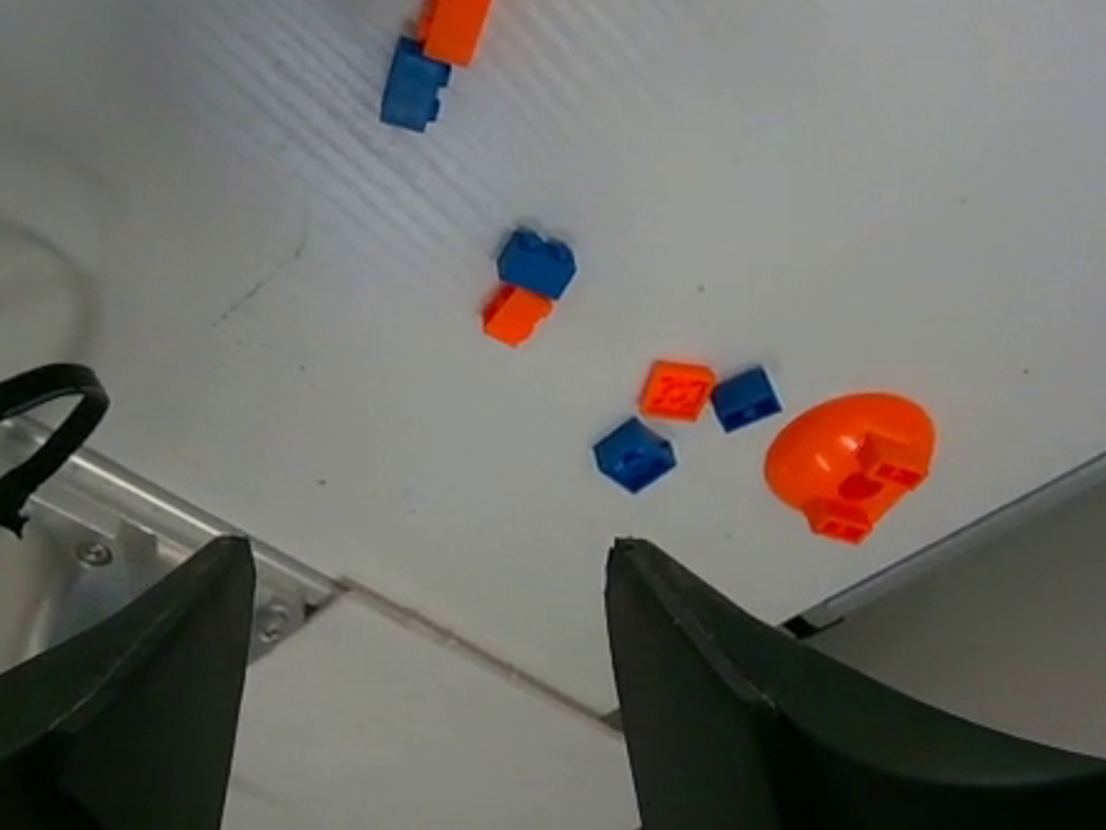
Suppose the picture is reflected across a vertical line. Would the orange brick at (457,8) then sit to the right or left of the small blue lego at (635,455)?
right

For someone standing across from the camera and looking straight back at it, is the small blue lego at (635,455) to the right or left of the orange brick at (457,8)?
left

